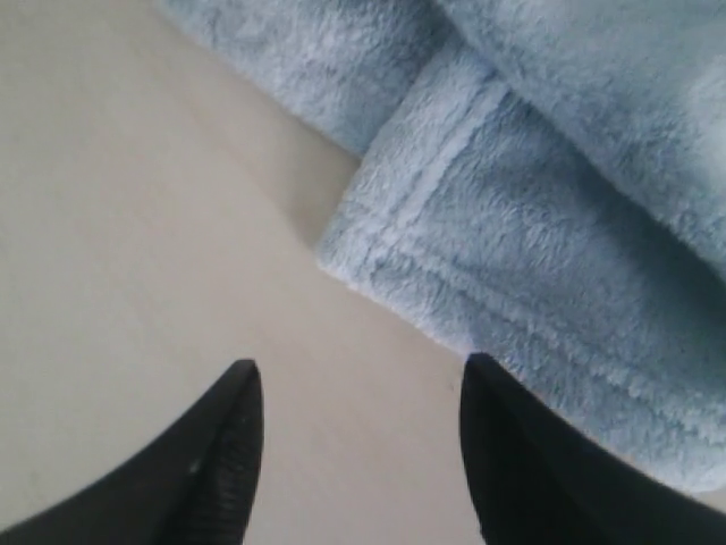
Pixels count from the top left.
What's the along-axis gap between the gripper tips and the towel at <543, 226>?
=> ~4.0 cm
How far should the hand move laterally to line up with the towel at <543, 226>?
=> 5.0 cm to the right
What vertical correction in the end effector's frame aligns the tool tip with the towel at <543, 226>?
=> 2.5 cm up
